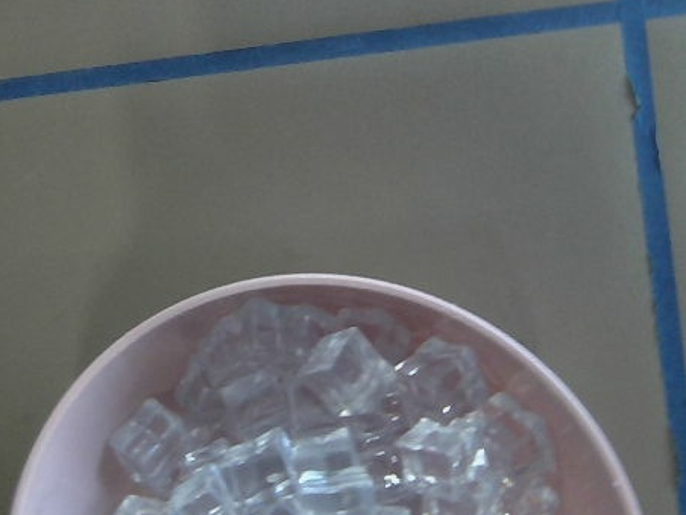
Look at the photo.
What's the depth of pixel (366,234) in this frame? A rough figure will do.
32 cm

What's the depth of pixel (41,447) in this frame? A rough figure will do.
22 cm

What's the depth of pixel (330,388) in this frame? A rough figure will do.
25 cm

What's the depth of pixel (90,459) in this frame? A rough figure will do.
26 cm

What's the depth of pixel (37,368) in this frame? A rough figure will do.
32 cm

